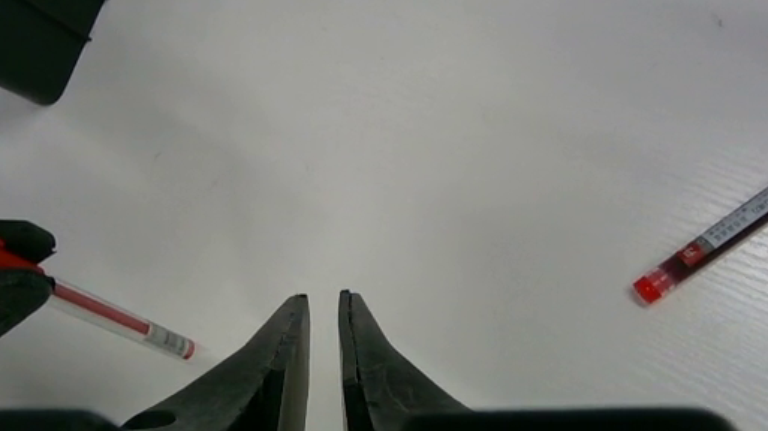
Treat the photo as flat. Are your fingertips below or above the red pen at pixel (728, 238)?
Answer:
below
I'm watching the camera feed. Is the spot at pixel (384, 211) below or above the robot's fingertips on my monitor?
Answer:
above
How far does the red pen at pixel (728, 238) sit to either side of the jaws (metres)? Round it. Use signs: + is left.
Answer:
-0.14
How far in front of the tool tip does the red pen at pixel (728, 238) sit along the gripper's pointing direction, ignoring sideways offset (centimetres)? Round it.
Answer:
5
